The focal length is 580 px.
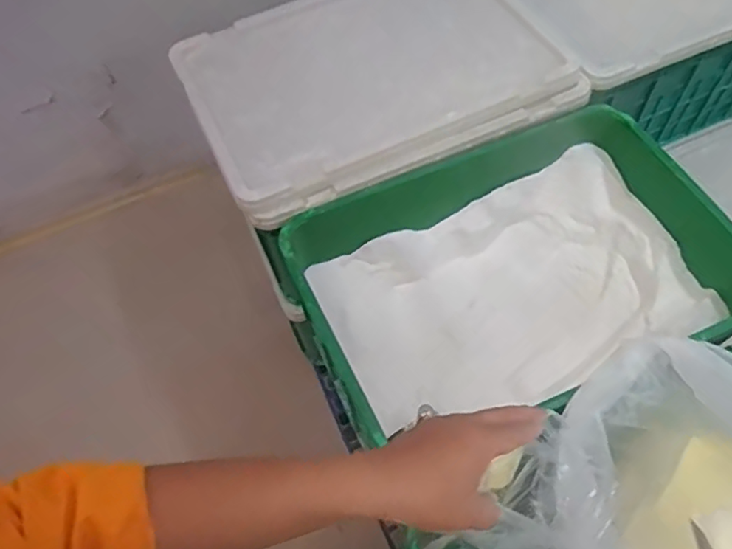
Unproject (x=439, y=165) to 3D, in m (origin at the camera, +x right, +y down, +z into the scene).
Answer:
(0.118, -0.175, 0.928)

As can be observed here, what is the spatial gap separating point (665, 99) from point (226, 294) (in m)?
1.575

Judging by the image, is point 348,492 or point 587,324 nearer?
point 348,492

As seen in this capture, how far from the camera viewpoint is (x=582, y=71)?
3.072 ft

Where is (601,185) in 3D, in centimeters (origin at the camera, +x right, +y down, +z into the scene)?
(42.2, -15.9, 102.7)

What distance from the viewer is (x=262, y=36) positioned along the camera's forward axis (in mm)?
1087

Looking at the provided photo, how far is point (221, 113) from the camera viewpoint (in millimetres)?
1071

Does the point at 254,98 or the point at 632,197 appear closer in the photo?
the point at 632,197

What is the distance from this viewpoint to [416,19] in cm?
111.5

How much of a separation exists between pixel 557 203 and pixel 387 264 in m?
0.333

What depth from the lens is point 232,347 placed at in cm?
224.0

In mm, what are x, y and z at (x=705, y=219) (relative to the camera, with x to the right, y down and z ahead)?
(536, -87, 901)

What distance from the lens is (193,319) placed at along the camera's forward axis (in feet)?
7.337

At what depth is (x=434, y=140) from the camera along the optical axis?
3.003 ft

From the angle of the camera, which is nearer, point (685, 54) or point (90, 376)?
point (685, 54)

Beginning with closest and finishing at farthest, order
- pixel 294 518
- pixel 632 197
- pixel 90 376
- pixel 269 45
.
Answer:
pixel 294 518
pixel 632 197
pixel 269 45
pixel 90 376

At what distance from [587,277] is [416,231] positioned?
31.8cm

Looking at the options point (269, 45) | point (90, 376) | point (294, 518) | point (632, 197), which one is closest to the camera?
point (294, 518)

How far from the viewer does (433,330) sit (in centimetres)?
102.4

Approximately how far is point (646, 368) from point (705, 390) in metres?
0.055

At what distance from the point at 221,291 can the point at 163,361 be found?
0.356 meters

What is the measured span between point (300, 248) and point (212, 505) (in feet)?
1.881

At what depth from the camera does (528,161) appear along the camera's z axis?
986mm
